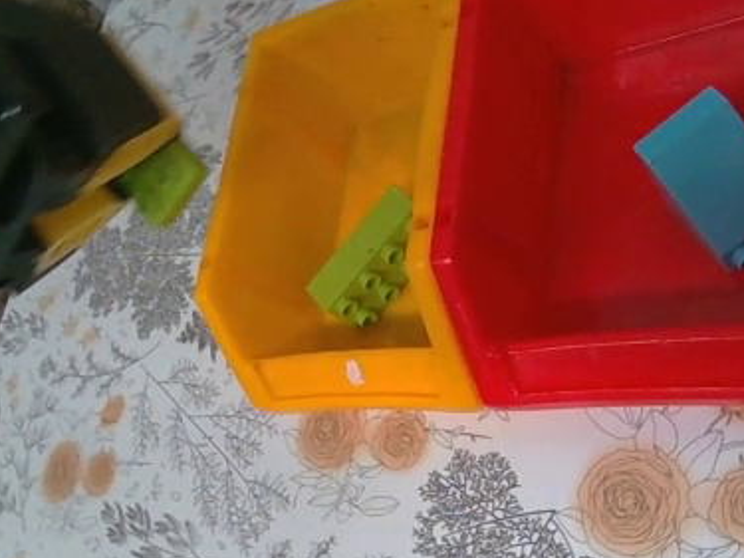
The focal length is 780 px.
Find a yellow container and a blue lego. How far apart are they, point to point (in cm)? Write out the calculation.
Yellow container: at (308, 126), depth ≈ 39.2 cm
Blue lego: at (713, 175), depth ≈ 26.3 cm
Offset across the image ≈ 15.5 cm
Depth offset = 39.2 − 26.3 = 12.9 cm
Distance = √(offset across the image² + depth offset²) = √(15.5² + 12.9²) = 20.2 cm
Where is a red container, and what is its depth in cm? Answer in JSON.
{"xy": [608, 68], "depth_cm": 34.0}
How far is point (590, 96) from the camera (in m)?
0.341
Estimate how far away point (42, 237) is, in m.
0.246
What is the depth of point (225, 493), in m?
0.404
